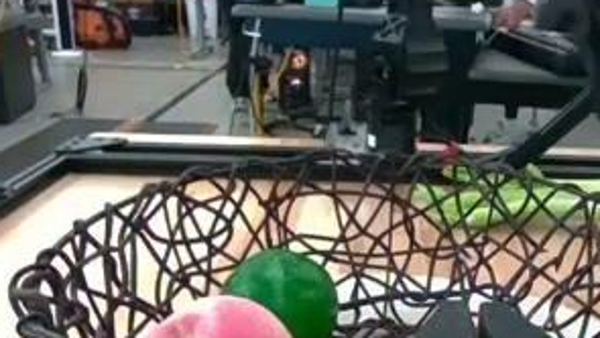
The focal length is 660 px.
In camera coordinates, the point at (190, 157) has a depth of 0.843 metres.
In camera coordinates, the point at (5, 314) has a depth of 0.518 metres.
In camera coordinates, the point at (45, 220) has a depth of 0.697 metres.
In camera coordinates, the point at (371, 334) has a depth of 0.426 metres.
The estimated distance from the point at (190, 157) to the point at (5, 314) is 0.356 metres.
